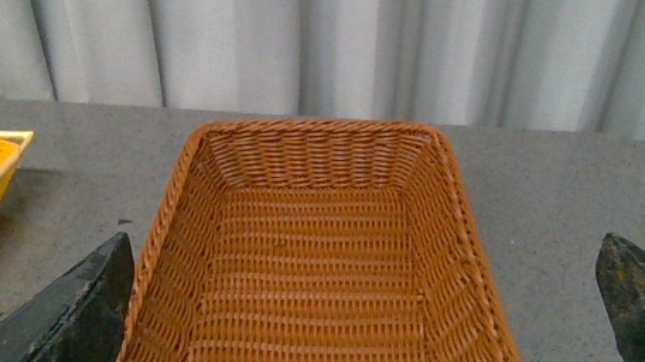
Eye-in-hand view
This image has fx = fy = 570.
### Is the gripper going to be short of the basket at 314,311 even after moving 10 cm in the direction it points?
Yes.

### You're looking through the wrist camera. How would you move to aim straight at the basket at 314,311?
Left 0 cm / down 27 cm.

